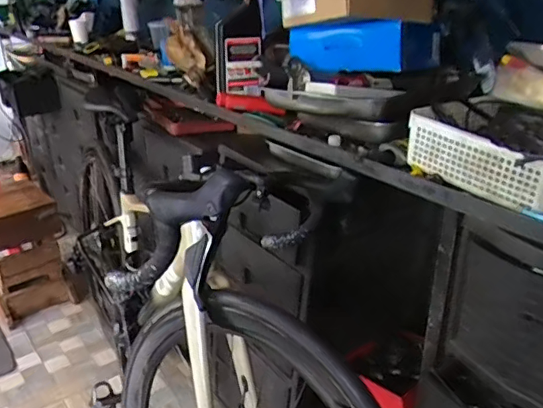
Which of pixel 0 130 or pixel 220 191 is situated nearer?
pixel 220 191

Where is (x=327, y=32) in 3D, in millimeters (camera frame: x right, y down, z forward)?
(93, -284, 862)

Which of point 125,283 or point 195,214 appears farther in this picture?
point 125,283

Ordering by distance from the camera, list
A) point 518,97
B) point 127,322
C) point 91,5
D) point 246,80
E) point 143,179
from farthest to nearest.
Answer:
point 91,5 > point 143,179 > point 127,322 > point 246,80 > point 518,97

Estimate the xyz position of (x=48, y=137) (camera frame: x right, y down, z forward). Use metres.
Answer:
(-0.969, -0.289, 2.255)

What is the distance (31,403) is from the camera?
4.650 feet

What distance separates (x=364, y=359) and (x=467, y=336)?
0.465 metres

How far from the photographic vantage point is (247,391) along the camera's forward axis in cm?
90.3

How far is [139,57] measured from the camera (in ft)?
4.880

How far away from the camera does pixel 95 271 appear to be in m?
1.520

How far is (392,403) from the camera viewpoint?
103.5 centimetres

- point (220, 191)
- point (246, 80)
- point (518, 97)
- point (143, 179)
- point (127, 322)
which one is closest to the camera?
point (220, 191)

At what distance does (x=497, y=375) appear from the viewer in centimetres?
70.5

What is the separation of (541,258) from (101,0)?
215.6 centimetres

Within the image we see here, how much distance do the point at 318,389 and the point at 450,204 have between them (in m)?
0.324

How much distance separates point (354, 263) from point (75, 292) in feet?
3.629

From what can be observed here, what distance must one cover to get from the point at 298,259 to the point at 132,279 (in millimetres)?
387

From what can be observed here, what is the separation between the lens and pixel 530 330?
25.71 inches

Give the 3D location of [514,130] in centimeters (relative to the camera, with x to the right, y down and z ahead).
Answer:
(31.4, -9.5, 67.0)

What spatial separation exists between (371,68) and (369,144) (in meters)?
0.124

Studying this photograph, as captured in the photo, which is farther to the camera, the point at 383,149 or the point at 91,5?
the point at 91,5

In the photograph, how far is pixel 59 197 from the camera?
90.82 inches

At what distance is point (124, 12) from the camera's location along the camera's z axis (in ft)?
6.326
